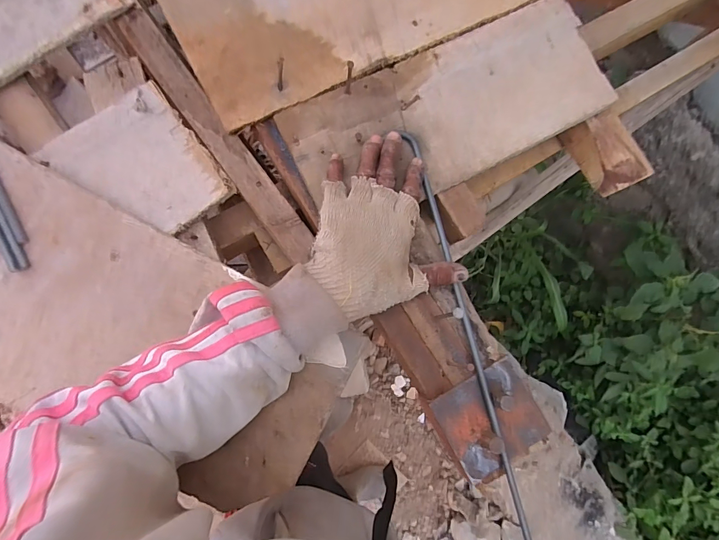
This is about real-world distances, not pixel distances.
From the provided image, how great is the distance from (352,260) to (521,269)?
139.3 cm

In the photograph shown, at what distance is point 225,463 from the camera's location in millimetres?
362

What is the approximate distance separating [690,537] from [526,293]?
1.286 m

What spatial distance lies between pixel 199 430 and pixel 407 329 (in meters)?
0.207

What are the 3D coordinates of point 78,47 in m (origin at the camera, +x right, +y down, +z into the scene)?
(-0.289, -0.229, 0.425)

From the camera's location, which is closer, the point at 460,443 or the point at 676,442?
the point at 460,443

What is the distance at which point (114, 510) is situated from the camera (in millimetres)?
211

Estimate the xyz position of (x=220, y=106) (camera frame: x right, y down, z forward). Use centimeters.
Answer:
(-14.1, -16.7, 41.2)

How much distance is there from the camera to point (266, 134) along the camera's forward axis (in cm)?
42.0

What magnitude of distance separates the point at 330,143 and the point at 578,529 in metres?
1.622

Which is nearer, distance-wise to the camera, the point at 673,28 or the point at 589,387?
the point at 673,28

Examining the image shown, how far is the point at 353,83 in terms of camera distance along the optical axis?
16.77 inches

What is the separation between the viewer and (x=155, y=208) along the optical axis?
0.404 m

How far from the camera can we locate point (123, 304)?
382mm

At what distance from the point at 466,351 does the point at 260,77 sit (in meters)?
0.357

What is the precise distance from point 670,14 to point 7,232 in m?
0.865

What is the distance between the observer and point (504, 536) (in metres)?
1.301

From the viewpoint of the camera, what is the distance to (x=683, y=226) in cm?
121.4

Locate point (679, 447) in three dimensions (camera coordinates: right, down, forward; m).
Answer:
(1.297, 0.718, 1.491)

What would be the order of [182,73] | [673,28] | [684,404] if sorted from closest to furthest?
[182,73] → [673,28] → [684,404]

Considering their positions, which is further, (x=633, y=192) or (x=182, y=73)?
(x=633, y=192)

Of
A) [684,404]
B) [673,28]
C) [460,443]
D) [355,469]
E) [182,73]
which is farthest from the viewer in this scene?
[684,404]

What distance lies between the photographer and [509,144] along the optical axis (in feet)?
1.392
